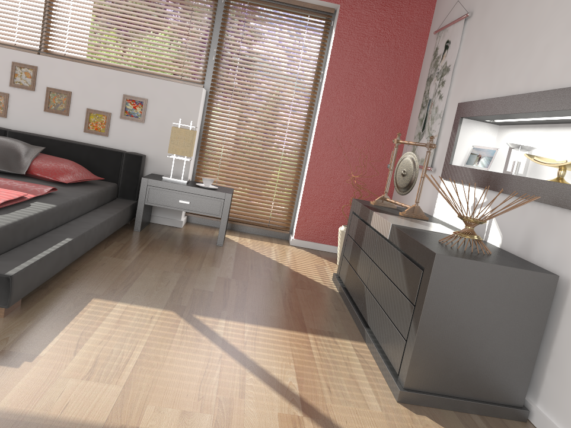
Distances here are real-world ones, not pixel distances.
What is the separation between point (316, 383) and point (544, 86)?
5.74ft

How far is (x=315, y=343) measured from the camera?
98.5 inches

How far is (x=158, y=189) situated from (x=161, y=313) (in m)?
1.73

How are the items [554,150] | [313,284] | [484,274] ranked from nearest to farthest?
[484,274] → [554,150] → [313,284]

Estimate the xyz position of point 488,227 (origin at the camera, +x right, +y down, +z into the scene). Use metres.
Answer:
(1.08, 0.07, 2.82)

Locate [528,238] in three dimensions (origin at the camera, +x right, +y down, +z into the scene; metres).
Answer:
(1.11, 0.11, 2.42)

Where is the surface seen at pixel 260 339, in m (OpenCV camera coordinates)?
(-0.11, 0.58, 2.41)

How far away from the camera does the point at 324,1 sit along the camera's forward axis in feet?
14.5

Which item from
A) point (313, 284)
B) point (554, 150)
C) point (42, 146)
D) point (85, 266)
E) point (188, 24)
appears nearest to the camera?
point (554, 150)

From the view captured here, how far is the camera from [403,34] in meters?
4.50

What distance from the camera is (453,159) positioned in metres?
3.47

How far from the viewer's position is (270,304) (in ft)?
9.64

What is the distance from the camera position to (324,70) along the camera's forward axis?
15.5 ft

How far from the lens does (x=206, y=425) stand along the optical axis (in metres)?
1.64

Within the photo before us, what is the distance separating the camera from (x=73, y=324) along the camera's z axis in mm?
2184

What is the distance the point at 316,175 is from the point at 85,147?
194 cm

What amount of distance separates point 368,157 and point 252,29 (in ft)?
4.96

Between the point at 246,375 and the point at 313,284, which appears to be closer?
the point at 246,375

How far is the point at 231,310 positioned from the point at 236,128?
95.5 inches

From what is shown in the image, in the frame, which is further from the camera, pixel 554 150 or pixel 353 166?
pixel 353 166

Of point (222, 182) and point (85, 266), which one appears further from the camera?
point (222, 182)

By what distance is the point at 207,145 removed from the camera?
4.71 metres

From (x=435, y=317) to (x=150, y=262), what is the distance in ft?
6.30
